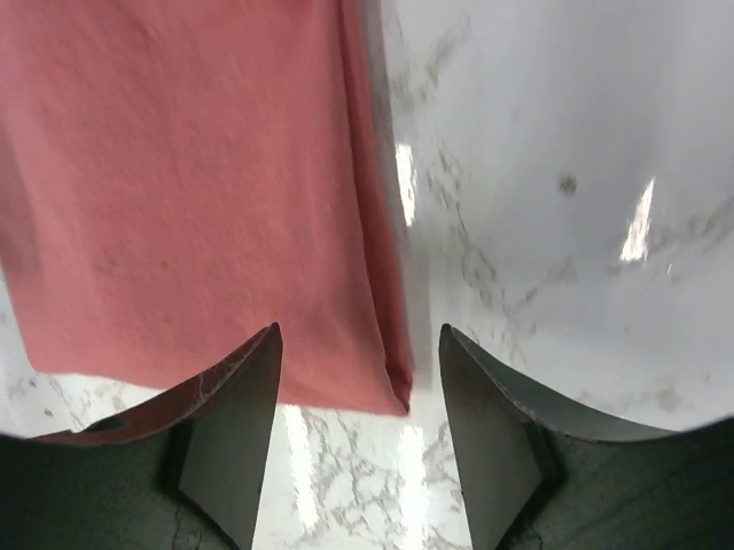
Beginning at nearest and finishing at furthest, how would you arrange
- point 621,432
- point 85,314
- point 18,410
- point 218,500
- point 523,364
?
1. point 621,432
2. point 218,500
3. point 523,364
4. point 85,314
5. point 18,410

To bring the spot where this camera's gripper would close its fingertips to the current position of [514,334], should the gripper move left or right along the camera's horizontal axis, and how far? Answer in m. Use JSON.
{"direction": "right", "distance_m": 0.055}

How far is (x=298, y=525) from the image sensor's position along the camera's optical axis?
0.25m

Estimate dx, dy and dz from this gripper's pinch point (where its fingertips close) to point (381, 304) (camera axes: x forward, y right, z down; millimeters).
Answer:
(17, 8, -10)

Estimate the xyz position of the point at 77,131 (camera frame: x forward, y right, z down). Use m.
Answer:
(0.184, -0.119, -0.060)

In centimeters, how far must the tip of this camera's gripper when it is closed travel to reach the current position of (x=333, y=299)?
1.8

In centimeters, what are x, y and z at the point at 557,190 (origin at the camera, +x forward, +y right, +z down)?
(13.8, 6.0, -2.6)

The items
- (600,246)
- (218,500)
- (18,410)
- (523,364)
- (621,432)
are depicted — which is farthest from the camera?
(18,410)

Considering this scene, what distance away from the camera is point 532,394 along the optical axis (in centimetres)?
8.9

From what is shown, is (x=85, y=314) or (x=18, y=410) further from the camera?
(x=18, y=410)

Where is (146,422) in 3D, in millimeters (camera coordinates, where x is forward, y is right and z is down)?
(75, -37, 25)

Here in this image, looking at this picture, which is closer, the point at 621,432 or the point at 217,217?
the point at 621,432

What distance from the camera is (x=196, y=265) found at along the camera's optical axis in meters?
0.18

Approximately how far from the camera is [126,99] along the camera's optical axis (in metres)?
0.17

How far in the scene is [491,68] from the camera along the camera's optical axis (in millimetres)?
135

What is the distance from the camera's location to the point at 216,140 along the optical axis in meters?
0.16

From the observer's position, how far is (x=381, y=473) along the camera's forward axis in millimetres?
209

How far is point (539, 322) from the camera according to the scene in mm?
154

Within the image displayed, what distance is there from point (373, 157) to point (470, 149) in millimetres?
32

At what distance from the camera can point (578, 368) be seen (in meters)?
0.15

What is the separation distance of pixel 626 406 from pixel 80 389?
31.9cm

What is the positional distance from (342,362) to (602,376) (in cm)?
9.1

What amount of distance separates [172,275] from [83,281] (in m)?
0.05

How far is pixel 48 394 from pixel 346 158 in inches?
12.27

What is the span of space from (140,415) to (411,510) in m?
0.17

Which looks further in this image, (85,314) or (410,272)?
(85,314)

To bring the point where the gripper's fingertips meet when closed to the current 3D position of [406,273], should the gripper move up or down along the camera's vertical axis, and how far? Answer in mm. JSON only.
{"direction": "up", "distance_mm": 22}
